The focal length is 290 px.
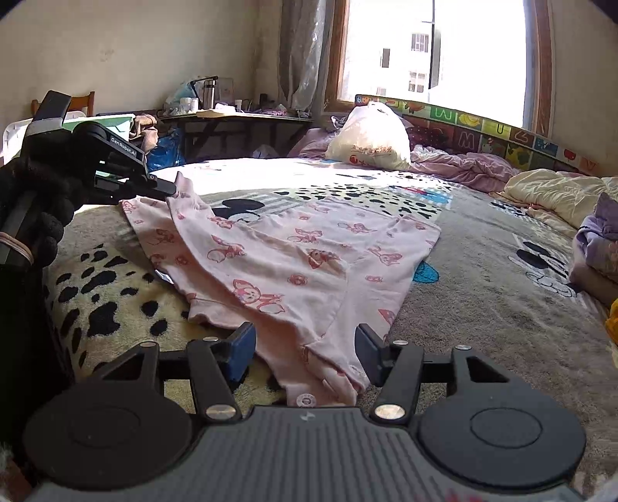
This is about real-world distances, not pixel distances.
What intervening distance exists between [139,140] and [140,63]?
0.724 m

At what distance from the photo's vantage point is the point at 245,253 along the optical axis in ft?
0.793

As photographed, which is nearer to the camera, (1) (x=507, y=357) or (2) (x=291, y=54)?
(1) (x=507, y=357)

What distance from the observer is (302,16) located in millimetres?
1509

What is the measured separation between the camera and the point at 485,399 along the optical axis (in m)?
0.053

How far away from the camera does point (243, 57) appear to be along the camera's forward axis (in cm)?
188.1

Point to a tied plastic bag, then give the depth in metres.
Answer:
[371, 135], 1.156 metres

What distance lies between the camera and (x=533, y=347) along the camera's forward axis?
0.618ft

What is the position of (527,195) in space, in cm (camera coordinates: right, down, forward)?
(85.5, -25.4, 84.3)

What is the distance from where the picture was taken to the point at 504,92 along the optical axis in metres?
1.243

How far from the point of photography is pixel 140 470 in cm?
3.4

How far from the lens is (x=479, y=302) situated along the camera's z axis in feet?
0.826

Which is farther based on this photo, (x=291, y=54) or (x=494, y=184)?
(x=291, y=54)

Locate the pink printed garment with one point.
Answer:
(294,263)

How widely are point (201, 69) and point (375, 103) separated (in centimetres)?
131.2

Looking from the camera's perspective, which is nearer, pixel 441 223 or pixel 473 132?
pixel 441 223

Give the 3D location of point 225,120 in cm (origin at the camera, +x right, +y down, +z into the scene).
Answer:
(-43.2, -76.3, 138.4)

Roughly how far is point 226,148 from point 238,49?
86.5 centimetres

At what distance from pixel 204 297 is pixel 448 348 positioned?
0.192 metres
